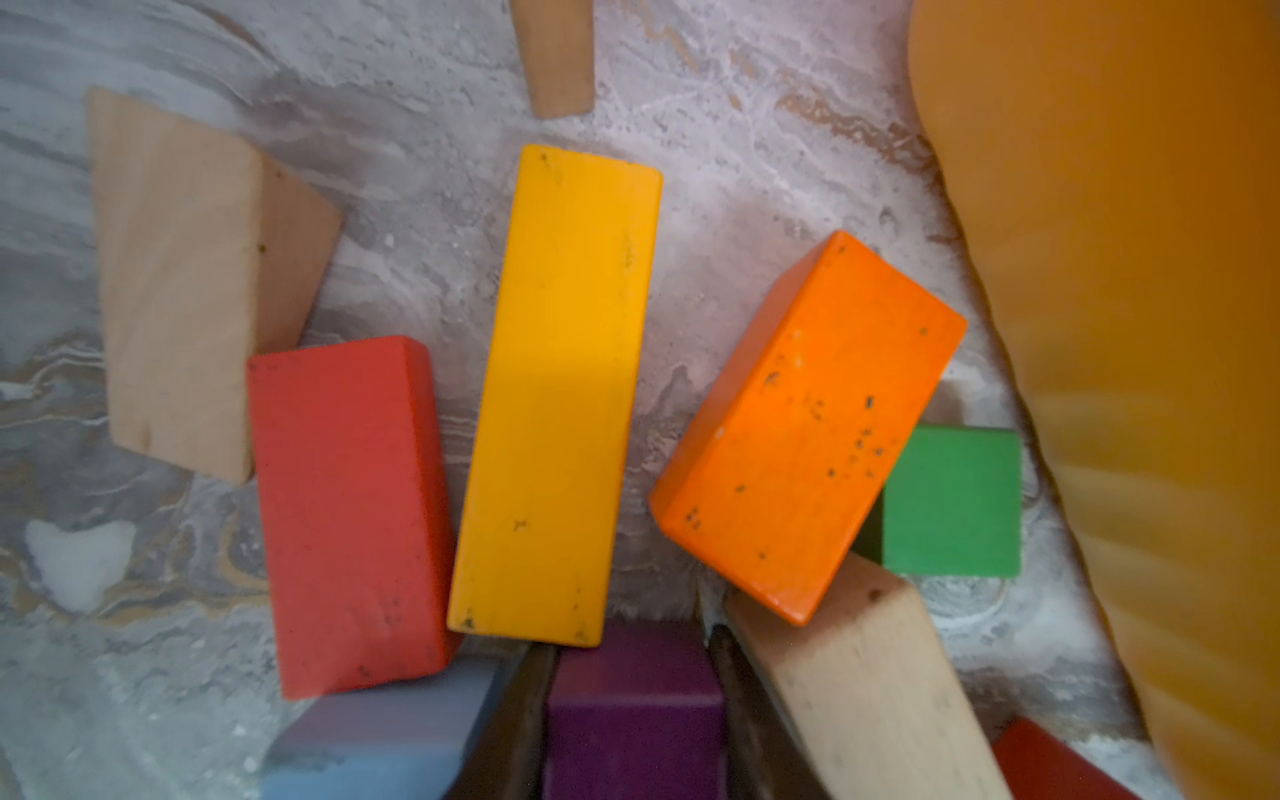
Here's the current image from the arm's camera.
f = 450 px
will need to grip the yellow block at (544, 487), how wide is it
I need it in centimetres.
2.9 cm
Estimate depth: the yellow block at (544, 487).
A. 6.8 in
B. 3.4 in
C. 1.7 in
B
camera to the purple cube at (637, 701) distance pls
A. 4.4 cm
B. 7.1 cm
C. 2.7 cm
B
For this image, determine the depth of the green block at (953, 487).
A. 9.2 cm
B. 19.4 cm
A
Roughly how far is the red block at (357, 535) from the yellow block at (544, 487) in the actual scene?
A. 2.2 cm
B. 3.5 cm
B
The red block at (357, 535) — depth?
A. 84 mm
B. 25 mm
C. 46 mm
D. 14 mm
A
